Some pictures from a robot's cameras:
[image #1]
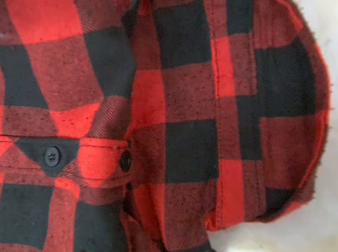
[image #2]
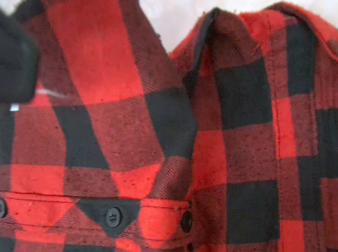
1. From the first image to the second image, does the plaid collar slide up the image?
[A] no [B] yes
A
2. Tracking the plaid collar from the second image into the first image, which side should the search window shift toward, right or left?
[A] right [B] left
B
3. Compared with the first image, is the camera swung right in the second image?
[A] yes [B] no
B
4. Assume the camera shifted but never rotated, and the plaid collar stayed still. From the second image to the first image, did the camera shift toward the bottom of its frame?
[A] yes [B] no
A
